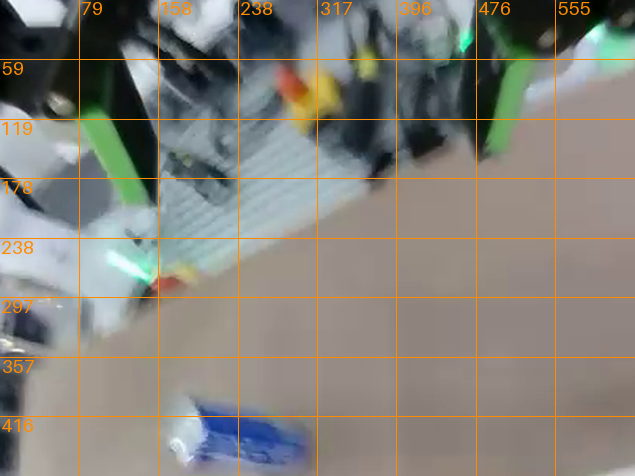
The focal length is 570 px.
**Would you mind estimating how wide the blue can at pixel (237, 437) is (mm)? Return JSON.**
{"value_mm": 47}

